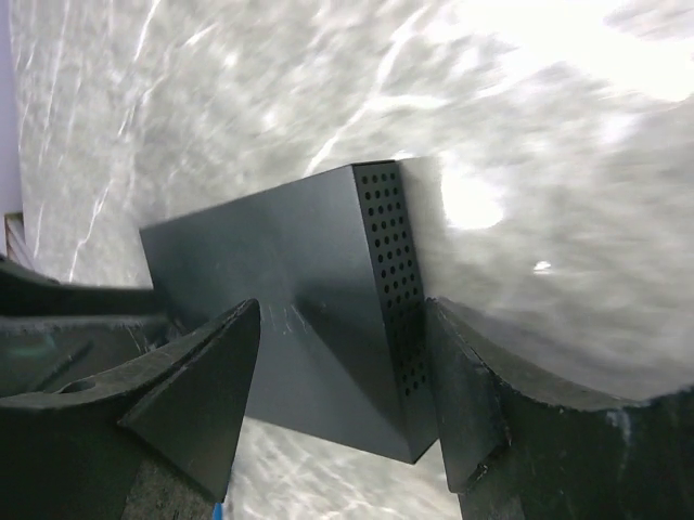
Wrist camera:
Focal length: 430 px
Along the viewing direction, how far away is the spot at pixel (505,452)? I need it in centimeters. About 6.6 cm from the camera.
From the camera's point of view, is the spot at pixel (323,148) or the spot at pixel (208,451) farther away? My answer is the spot at pixel (323,148).
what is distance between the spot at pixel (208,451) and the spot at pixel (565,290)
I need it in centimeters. I'd say 10.3 cm.
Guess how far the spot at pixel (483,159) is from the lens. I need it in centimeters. Its depth is about 12.8 cm.
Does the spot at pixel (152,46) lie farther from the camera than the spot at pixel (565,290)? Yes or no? Yes.
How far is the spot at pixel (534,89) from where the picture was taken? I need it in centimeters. I'd say 11.4 cm.
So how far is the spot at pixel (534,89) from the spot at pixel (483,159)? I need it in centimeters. My estimate is 2.3 cm.
